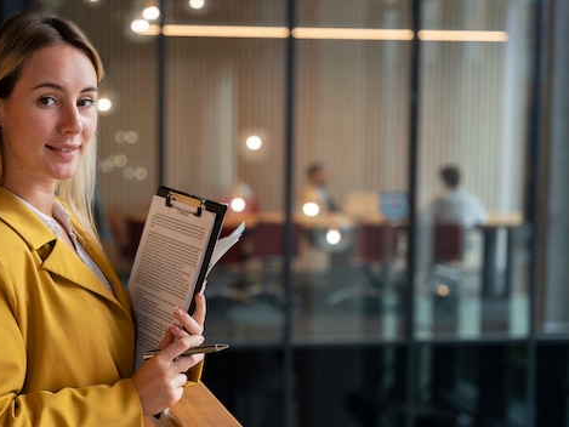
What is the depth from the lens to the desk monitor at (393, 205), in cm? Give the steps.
Edge pixels: (393, 190), (393, 220)
Real size across the line of sight ≈ 22.9 cm
Size in pixels = 220 - 190 = 30 px
Focal length ≈ 940 px
Depth = focal length × real size / size in pixels = 940 × 22.9 / 30 = 717.5 cm
